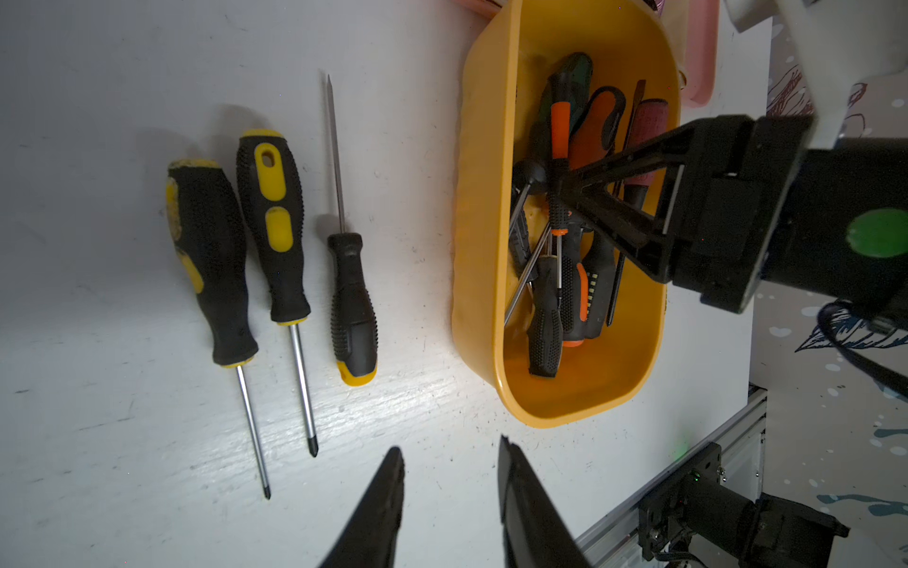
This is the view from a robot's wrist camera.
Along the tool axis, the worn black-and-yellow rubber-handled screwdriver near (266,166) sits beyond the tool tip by 0.080 meters.
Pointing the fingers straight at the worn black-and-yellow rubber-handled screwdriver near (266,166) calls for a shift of 0.080 meters left and 0.066 meters up.
